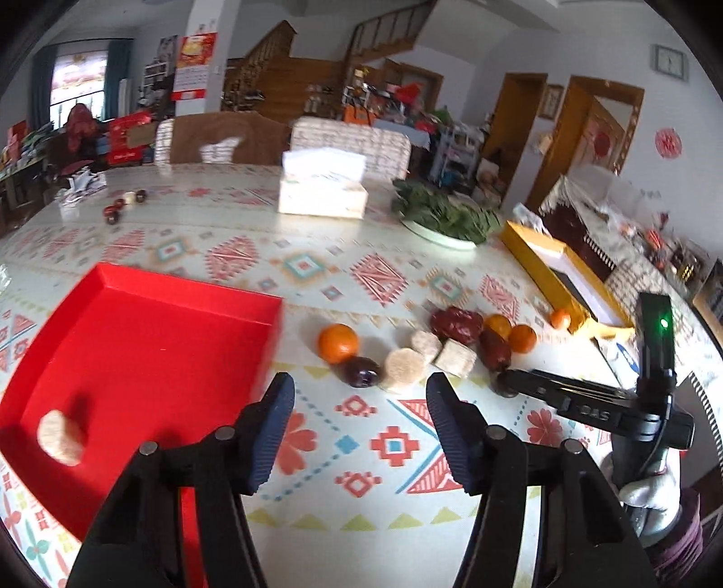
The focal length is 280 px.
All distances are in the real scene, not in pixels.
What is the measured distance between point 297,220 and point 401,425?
13.12 inches

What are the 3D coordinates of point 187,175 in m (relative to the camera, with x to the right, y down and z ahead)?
(-0.408, -0.305, 0.508)

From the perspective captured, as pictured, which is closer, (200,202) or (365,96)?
(200,202)

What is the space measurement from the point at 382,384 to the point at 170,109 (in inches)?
116.62

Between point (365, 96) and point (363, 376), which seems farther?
point (365, 96)

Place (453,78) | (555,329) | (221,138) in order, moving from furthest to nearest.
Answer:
(453,78) → (221,138) → (555,329)

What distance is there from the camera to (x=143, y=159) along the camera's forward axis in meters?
1.65

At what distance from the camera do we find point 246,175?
54.6 cm

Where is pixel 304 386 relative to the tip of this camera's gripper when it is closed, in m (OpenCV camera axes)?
(-0.044, 0.029, 0.078)

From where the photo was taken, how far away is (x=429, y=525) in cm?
14.0

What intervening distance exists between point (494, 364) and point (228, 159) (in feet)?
3.04

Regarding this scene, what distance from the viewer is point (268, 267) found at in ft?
1.02

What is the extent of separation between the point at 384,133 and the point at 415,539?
101.5cm

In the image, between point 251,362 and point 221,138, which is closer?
point 251,362

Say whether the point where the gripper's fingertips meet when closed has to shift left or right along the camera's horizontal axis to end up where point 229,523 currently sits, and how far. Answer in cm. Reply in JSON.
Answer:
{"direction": "left", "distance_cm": 2.6}

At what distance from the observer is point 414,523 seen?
14.1 centimetres

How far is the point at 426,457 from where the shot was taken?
0.18 metres

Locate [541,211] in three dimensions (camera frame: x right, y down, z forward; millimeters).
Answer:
(1286, -670, 1598)

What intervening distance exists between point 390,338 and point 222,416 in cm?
16.8

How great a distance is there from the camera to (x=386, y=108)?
96.61 inches

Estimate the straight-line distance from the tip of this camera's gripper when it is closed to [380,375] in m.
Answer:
0.09

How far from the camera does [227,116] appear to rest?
678 mm

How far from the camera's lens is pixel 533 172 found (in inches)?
90.00

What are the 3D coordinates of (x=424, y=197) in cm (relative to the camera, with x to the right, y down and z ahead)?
(11.5, -19.4, 46.9)

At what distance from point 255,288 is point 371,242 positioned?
0.629ft

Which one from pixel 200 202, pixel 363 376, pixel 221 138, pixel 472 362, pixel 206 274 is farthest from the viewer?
pixel 221 138

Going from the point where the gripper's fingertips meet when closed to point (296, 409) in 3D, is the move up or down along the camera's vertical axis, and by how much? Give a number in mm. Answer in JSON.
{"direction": "down", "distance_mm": 42}
